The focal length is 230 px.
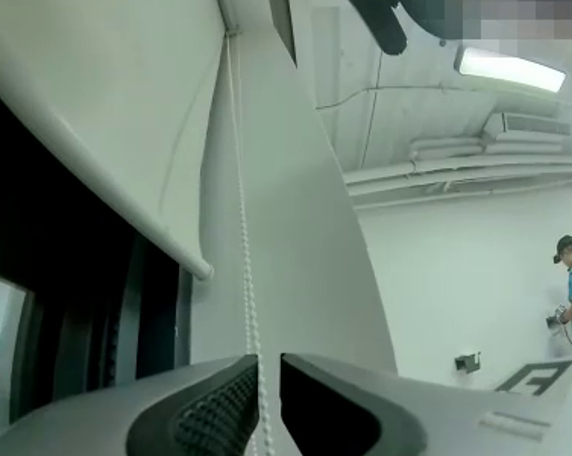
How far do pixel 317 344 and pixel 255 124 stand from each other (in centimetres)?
39.8

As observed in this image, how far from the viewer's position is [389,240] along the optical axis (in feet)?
6.803

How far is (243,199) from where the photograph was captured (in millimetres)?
335

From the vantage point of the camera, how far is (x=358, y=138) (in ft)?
6.330

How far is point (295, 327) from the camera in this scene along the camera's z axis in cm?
23.3

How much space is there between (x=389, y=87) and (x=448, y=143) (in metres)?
0.892

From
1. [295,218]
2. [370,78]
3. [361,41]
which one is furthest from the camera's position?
[370,78]

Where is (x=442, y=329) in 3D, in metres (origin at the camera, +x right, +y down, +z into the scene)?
(1.356, 0.846, 1.657)

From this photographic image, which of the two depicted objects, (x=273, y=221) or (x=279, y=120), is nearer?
(x=273, y=221)

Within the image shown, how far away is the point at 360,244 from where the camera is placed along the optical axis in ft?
0.901

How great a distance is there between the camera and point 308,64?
117.5cm

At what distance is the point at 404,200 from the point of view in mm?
2136

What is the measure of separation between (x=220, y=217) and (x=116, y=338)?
0.206m

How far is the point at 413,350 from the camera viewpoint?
160.6 centimetres

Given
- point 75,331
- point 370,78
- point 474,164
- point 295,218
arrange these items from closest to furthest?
point 75,331 → point 295,218 → point 370,78 → point 474,164

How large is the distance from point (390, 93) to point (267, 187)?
1776mm

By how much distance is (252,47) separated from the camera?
702mm

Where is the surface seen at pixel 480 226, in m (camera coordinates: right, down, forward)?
(2.041, -0.050, 2.034)

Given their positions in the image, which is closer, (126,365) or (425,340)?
(126,365)

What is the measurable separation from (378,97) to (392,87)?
0.130 metres

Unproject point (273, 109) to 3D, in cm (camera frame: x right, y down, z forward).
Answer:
(-2.3, -24.7, 45.1)

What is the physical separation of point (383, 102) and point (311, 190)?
69.58 inches
